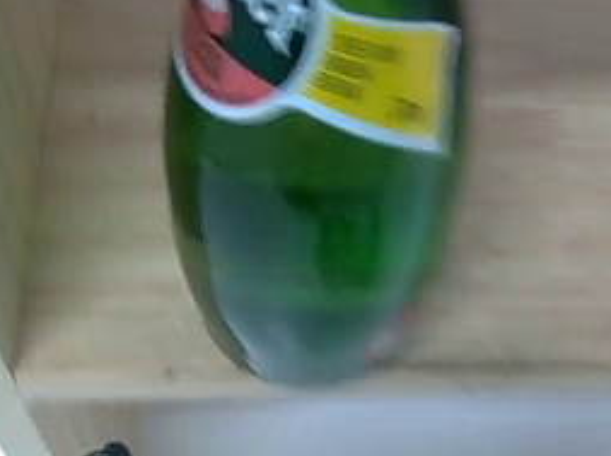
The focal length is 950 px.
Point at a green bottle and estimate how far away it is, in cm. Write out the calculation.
Pixel: (315, 119)
Edge pixels: (167, 83), (462, 83)
Apparent size = 462 - 167 = 295 px
Real size: about 5.7 cm
Depth = focal length * real size / apparent size = 950 * 5.7 / 295 = 18.4 cm
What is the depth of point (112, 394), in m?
0.254
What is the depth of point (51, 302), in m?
0.257
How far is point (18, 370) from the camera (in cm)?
24.7
